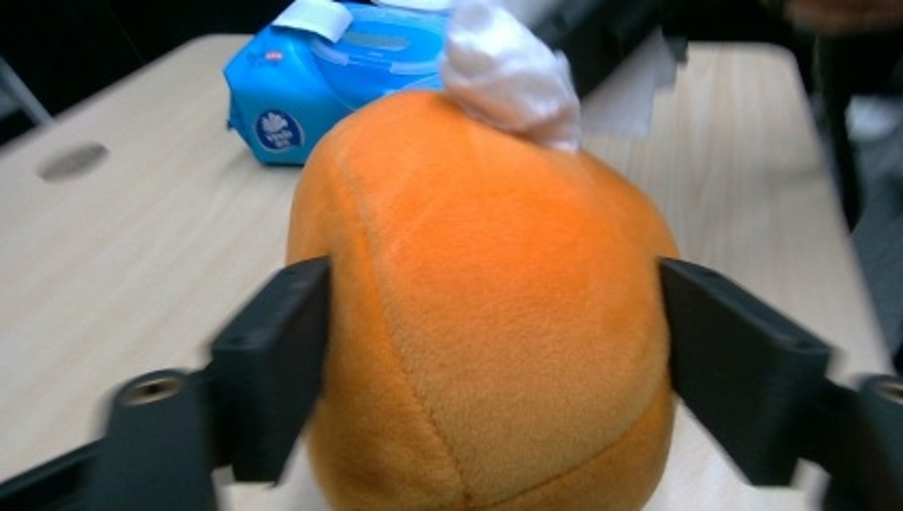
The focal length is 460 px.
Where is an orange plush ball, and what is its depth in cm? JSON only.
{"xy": [490, 320], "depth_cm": 7.3}
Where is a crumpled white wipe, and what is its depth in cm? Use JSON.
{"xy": [507, 73], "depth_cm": 10.0}
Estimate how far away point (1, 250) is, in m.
0.294
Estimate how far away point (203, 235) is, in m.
0.281
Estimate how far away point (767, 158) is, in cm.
27.4
